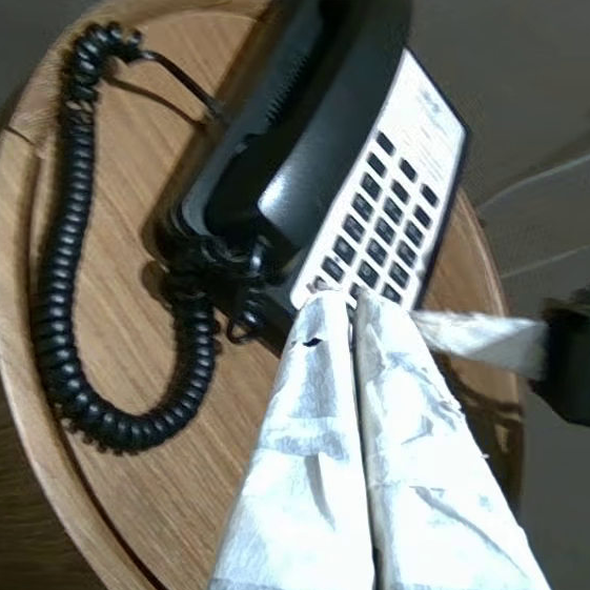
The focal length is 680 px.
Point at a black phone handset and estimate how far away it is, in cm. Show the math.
Location: (238, 226)
Edges: (59, 112), (309, 237)
Span in the image = sqrt((309 - 59)^2 + (237 - 112)^2) = 280 px
Real span: about 12.3 cm
Depth = focal length * real span / span in the image = 680 * 12.3 / 280 = 29.9 cm
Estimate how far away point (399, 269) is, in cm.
39.2
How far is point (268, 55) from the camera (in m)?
0.354
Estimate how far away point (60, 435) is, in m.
0.266
